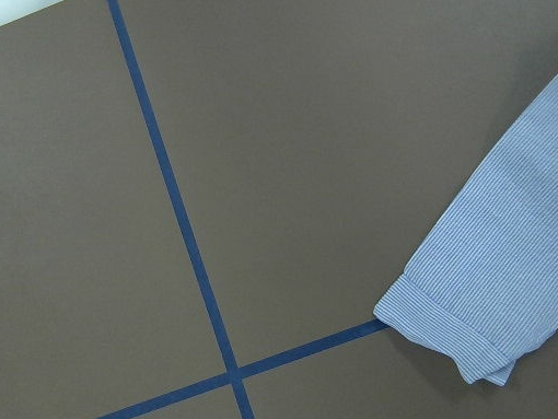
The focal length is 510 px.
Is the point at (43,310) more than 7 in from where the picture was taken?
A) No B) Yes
B
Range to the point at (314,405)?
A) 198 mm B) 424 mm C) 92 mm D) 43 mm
B
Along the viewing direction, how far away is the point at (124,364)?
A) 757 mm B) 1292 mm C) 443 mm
C
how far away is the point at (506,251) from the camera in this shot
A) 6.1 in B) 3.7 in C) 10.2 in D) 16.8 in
D
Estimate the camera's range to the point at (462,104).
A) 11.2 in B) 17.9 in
B
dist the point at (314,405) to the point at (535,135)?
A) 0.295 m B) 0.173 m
A
